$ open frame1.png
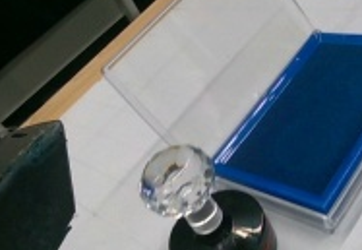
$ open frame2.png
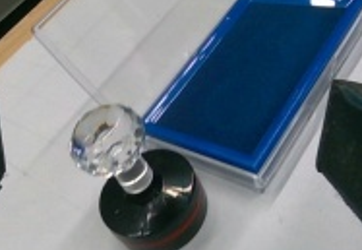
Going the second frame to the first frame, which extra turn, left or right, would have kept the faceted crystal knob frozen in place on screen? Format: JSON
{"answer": "right"}
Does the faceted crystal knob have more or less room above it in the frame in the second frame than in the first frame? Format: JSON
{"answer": "less"}
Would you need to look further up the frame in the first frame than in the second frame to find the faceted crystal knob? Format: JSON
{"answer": "no"}
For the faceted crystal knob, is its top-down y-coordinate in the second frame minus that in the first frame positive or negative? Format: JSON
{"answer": "negative"}
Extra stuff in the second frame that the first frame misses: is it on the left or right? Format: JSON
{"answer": "right"}
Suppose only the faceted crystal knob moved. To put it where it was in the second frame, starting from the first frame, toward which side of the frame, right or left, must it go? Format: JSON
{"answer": "left"}
